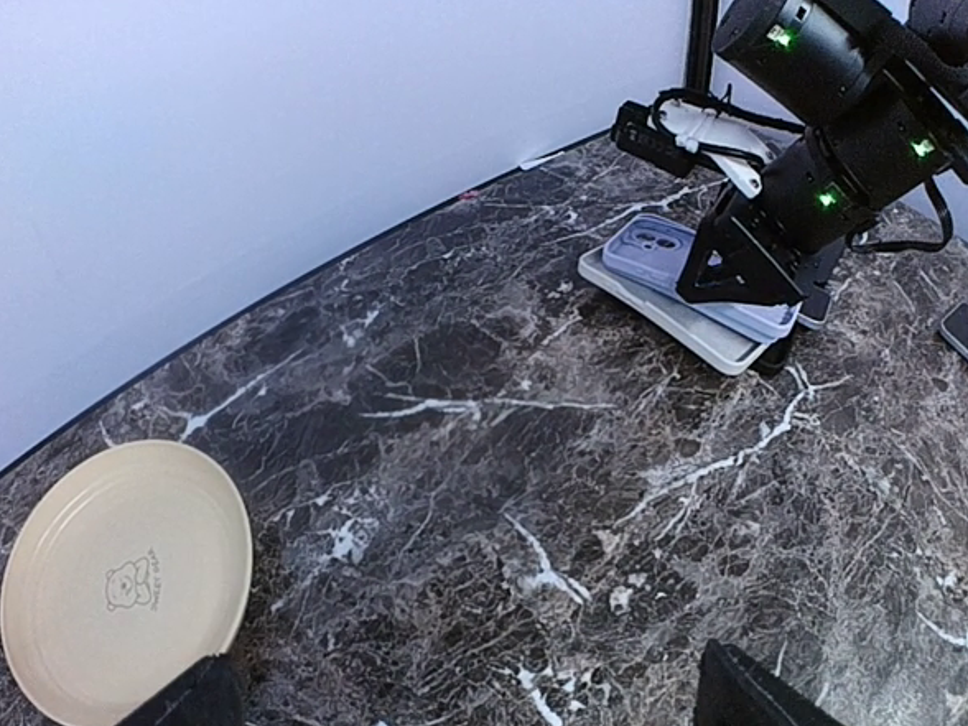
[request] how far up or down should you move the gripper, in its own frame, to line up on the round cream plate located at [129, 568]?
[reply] Down 144 millimeters.
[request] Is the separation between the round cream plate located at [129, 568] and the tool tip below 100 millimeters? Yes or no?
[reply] No.
